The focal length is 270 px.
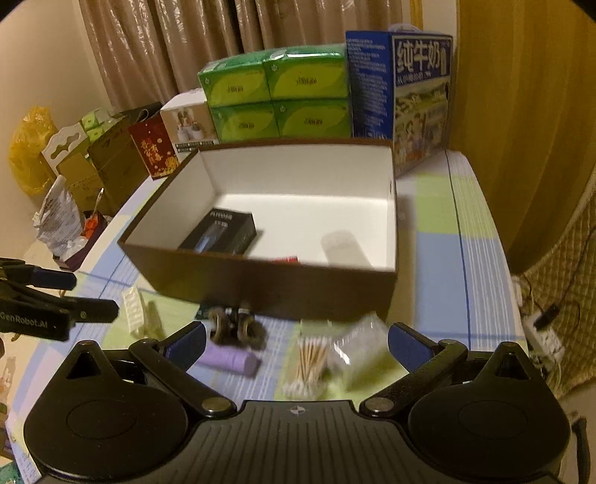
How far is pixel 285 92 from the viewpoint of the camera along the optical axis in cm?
41.5

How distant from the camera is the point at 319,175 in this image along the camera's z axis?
1.473ft

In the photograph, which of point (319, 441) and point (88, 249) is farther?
point (88, 249)

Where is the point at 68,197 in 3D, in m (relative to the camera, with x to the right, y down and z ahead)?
(-1.000, -0.263, 0.890)

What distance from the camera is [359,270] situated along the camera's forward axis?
0.231 meters

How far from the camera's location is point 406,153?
473 mm

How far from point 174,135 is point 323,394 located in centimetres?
57.4

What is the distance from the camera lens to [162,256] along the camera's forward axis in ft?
0.974

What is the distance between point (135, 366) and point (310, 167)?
0.417 m

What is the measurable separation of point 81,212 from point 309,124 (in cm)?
113.4

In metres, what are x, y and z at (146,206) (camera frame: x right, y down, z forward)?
(-0.219, -0.074, 0.359)

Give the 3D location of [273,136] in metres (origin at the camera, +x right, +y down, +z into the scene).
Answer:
(-0.045, -0.228, 0.492)

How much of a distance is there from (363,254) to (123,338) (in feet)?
1.252

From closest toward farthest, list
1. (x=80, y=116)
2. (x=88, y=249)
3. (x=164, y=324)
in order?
(x=164, y=324), (x=88, y=249), (x=80, y=116)

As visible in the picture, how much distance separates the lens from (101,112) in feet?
3.373

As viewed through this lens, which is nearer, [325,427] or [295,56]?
[325,427]

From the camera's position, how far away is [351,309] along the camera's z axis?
0.285 m

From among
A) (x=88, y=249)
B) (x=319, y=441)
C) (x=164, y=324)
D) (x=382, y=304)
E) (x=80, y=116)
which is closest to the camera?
(x=319, y=441)

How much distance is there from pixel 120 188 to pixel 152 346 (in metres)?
1.317

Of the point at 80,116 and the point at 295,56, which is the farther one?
the point at 80,116

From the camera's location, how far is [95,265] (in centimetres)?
46.3

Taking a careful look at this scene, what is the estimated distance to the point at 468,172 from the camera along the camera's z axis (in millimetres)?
487

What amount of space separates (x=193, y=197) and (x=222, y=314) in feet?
0.842
